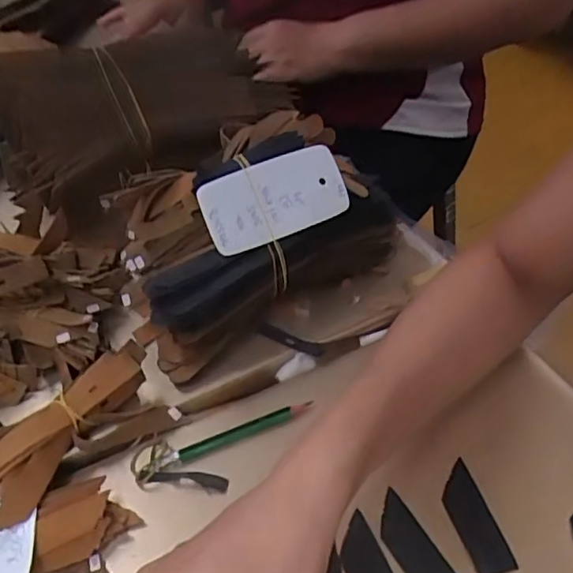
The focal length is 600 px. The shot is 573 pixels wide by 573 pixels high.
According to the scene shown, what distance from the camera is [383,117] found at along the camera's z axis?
781mm

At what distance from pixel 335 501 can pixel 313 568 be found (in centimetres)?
2.8

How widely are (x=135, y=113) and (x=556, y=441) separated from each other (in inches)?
16.65

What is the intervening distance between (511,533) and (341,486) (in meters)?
0.125

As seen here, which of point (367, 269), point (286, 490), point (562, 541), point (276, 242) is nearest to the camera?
point (286, 490)

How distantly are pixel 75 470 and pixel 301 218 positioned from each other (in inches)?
8.62

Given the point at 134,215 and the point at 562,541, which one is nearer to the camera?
the point at 562,541

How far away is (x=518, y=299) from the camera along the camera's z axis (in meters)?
0.359

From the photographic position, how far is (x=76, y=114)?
1.700 feet

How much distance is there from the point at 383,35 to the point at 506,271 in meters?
0.483

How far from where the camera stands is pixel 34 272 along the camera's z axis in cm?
41.3

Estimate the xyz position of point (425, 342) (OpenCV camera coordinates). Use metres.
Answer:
(0.078, 0.031, 0.338)

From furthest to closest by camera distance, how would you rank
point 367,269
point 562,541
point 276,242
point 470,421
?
point 367,269
point 276,242
point 470,421
point 562,541

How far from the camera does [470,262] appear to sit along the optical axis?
370 mm

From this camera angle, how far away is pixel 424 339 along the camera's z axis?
1.118ft

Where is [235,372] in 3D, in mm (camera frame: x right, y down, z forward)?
(-35, 59, 413)

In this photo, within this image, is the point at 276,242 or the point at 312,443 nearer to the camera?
the point at 312,443

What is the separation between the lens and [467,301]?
355 millimetres

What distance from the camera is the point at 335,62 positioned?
0.711 metres

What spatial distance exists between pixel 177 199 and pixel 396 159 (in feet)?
1.498

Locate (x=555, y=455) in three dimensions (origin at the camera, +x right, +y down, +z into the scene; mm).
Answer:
(161, 101, 360)

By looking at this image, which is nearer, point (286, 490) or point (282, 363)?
point (286, 490)

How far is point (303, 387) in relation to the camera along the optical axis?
0.412 meters
